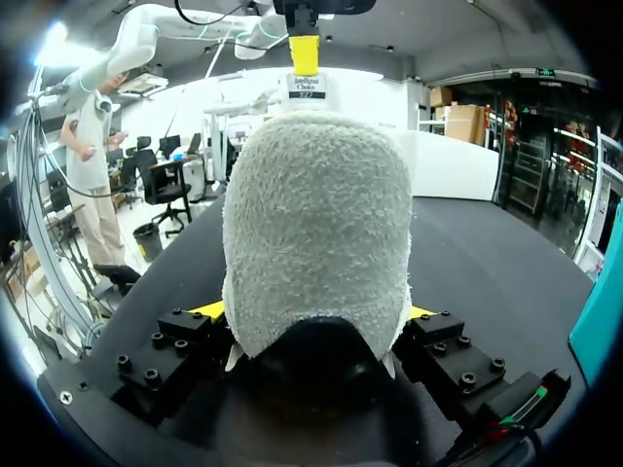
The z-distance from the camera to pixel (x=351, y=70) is 359 centimetres.
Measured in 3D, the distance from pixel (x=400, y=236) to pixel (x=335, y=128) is 4 centimetres.
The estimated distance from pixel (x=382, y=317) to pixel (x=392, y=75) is 542 centimetres.
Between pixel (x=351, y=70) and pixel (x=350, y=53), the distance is 44 centimetres.
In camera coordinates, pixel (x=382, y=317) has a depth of 6 centimetres.
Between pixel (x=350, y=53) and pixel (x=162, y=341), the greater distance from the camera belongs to pixel (x=350, y=53).
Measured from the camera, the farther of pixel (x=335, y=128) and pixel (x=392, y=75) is pixel (x=392, y=75).
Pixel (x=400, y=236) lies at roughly 6 centimetres from the camera.
